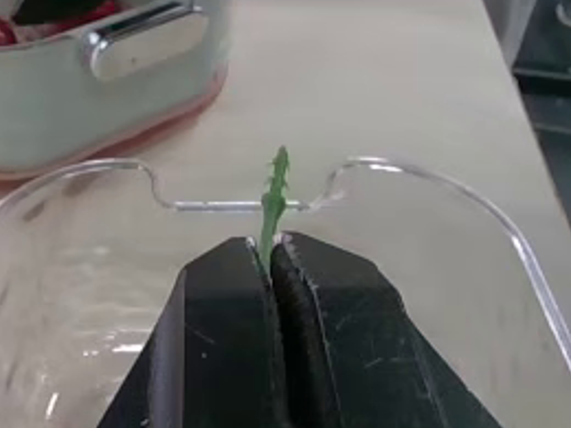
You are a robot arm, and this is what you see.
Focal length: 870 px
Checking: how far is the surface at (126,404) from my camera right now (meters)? It's roughly 0.069 m from the lens.
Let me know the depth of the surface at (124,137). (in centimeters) I'd say 35.0 cm.
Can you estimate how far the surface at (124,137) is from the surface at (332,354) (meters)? Around 0.292 m, point to point.
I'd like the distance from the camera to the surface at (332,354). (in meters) About 0.069 m from the camera.
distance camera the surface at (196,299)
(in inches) I'd estimate 2.9 in.
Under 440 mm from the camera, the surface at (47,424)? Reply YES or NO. YES
